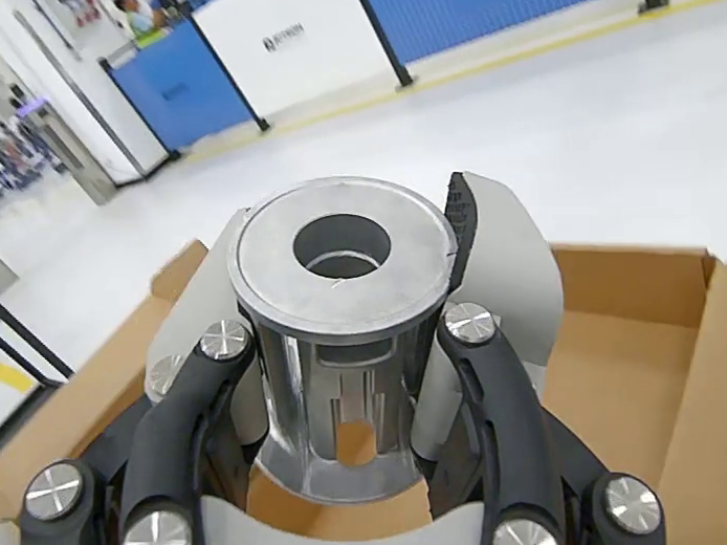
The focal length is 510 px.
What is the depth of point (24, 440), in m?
0.616
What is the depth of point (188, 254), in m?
0.636
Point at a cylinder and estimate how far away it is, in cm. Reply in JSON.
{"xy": [326, 305], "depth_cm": 9.2}
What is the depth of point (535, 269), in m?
0.098
